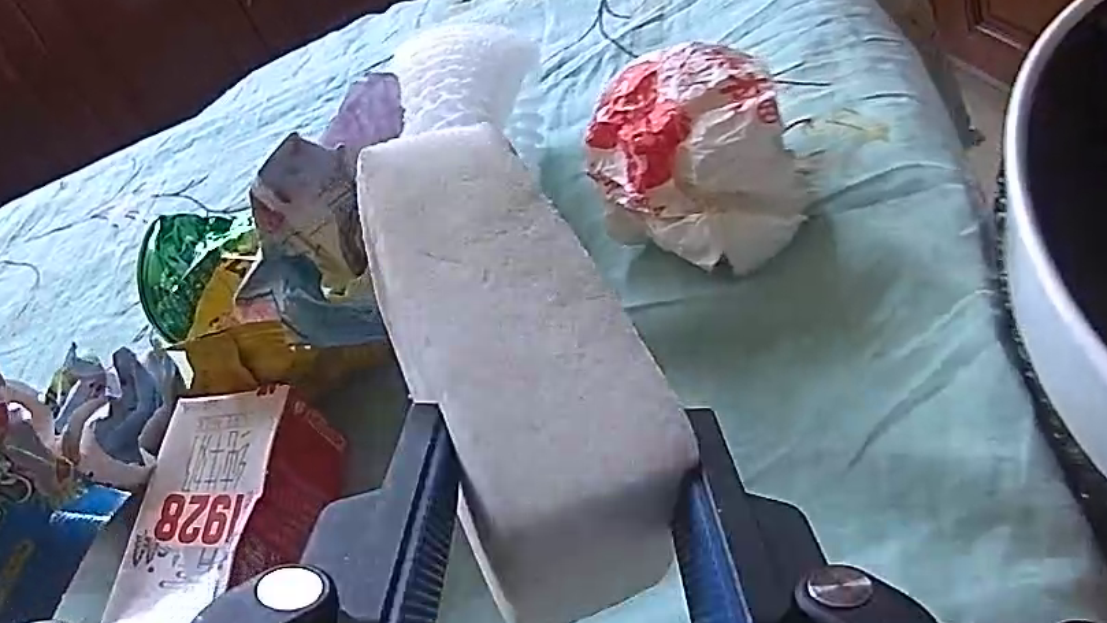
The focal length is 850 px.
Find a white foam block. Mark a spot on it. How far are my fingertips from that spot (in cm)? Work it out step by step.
Where the fingertips would meet: at (560, 443), depth: about 12.9 cm
White foam block: at (563, 418), depth: about 11.0 cm
Forward = object depth - fingertip depth = 11.0 - 12.9 = -1.9 cm
Right of the fingertips: about 0.0 cm
Down from the fingertips: about -0.9 cm
Straight-line distance = sqrt(forward^2 + right^2 + down^2) = sqrt((-1.9)^2 + 0.0^2 + (-0.9)^2) = 2.1 cm
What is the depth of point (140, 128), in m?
1.47
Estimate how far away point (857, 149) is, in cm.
23.7
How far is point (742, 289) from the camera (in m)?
0.22
